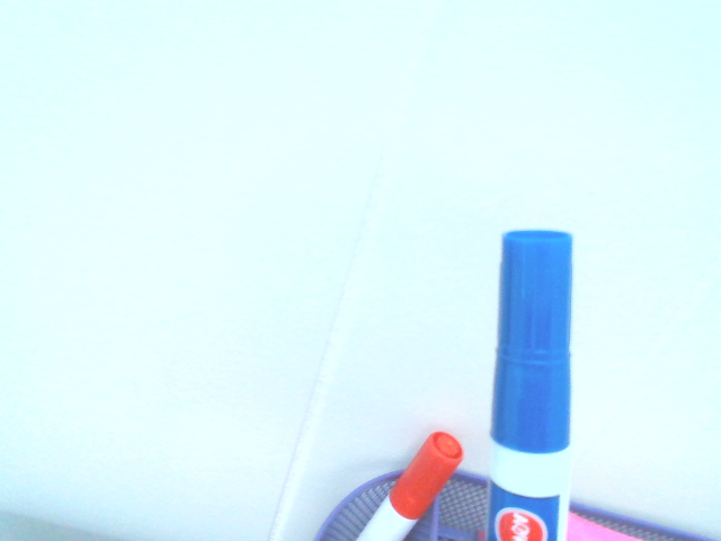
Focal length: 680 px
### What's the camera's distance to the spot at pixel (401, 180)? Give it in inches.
about 8.7 in

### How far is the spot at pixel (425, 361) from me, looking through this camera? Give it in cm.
about 26.2 cm

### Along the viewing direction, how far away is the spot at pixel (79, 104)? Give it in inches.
about 8.5 in

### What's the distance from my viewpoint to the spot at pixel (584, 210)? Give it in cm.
about 22.3 cm

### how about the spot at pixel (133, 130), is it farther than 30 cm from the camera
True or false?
false

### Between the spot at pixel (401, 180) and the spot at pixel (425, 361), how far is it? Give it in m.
about 0.077 m

